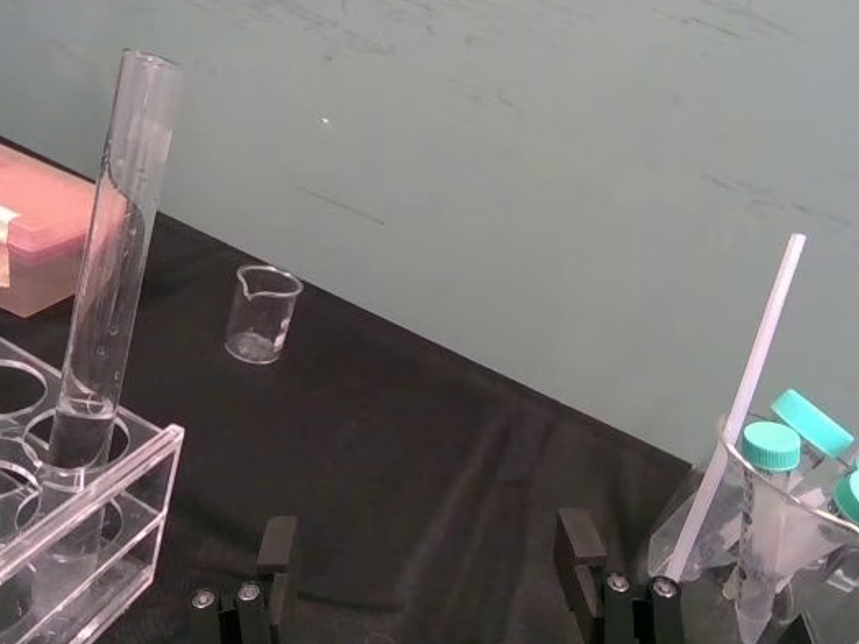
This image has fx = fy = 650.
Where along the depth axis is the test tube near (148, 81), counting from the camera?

18.7 cm or so.

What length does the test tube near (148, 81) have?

That's around 13.2 cm.

